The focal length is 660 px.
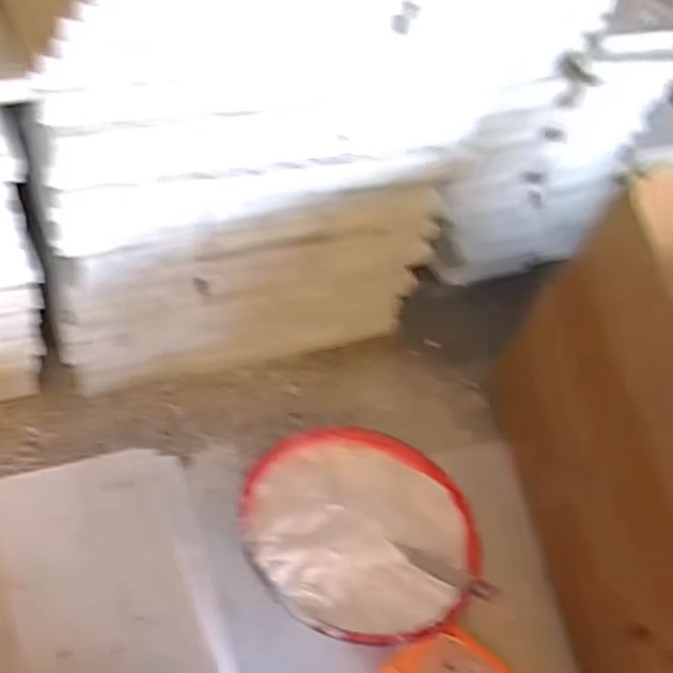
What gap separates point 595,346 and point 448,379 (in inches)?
7.09

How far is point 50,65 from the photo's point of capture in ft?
1.21

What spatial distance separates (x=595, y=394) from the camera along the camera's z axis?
0.49 meters

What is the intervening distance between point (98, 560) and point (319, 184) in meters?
0.31

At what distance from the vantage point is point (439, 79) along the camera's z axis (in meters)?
0.51

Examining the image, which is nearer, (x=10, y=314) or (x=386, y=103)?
(x=10, y=314)

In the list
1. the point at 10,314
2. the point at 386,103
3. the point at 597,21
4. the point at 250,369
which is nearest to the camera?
the point at 10,314

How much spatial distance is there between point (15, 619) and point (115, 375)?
0.26 metres

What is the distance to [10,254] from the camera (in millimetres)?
420

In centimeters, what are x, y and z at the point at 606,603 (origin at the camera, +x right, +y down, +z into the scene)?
(17.2, 18.0, 44.7)

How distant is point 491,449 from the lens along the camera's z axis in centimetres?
60.1

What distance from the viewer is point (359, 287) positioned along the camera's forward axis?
0.63 m

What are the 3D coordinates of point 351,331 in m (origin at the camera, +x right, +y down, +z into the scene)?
(0.007, 0.003, 0.637)

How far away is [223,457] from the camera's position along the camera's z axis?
529 millimetres

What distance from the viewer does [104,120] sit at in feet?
1.33

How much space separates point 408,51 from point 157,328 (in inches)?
10.15

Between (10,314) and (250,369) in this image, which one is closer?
(10,314)

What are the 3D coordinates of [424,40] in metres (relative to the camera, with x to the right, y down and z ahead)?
(0.046, -0.178, 0.489)

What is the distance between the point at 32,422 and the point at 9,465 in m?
0.05

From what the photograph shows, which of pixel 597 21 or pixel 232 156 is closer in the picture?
pixel 232 156

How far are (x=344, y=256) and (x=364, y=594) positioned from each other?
302mm

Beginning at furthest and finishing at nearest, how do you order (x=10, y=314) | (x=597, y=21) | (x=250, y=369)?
(x=597, y=21), (x=250, y=369), (x=10, y=314)

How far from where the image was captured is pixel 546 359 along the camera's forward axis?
1.817ft
